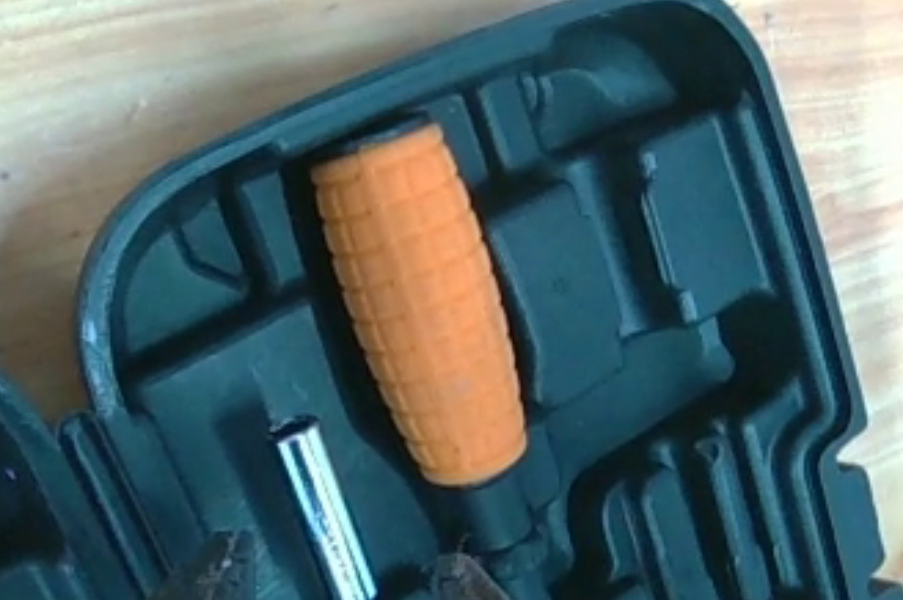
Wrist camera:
For moving the orange handle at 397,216 to the case at 692,535, state the direction in the image: up or down.
=> down
Is the orange handle too wide for the fingers, given they open to 1.3 centimetres? (yes/no)
=> Yes
The case at 692,535 is the target. Which way does the orange handle have to move in the image to reach it, right or left?
=> right
